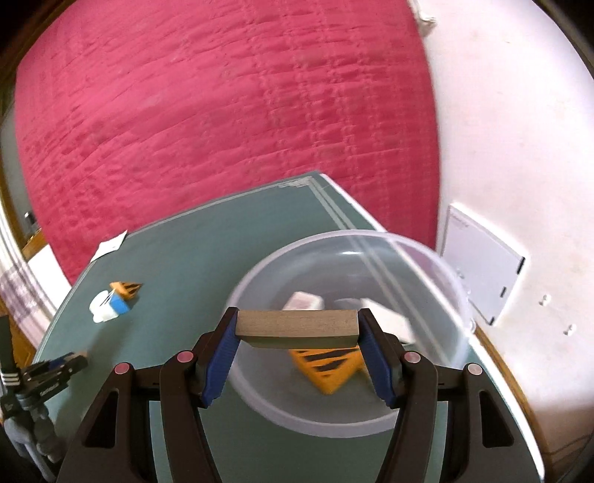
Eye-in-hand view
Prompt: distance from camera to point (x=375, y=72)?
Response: about 519 millimetres

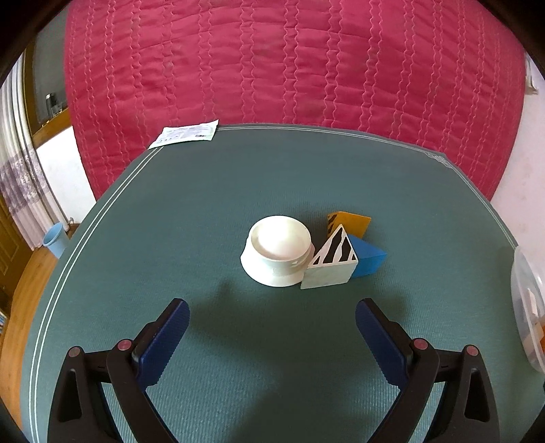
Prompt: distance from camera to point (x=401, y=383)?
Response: about 54 millimetres

